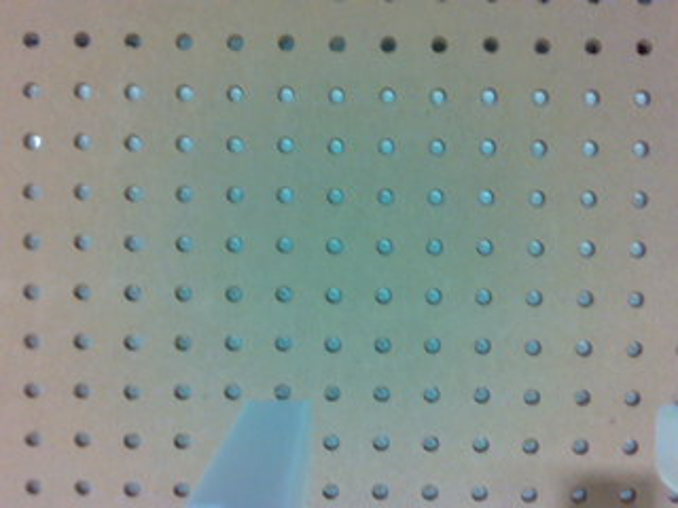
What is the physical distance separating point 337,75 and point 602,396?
20.5 cm

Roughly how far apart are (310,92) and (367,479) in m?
0.194

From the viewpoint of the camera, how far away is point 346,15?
0.317 meters

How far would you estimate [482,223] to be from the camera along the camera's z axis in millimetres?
320

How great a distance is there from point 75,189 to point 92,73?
0.057 meters

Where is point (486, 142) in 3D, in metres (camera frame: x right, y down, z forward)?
(0.071, -0.054, 0.320)

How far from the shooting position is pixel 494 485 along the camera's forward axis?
1.069 feet

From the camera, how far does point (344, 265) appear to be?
0.322 meters

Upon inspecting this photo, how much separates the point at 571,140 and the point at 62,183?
0.250m

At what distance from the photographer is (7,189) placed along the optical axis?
0.322 metres

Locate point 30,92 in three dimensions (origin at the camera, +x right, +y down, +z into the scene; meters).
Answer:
(-0.152, -0.079, 0.321)

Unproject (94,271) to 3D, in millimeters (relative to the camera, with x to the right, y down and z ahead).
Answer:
(-122, 9, 323)

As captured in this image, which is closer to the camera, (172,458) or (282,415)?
(282,415)

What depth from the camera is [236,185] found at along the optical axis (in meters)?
0.321

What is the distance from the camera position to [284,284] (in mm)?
322

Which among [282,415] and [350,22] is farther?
[350,22]

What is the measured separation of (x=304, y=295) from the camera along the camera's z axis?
0.323 m

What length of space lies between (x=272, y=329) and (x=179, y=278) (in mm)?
53

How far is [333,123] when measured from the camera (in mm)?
319

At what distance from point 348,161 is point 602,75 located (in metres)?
0.130

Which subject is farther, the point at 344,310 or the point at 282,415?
the point at 344,310
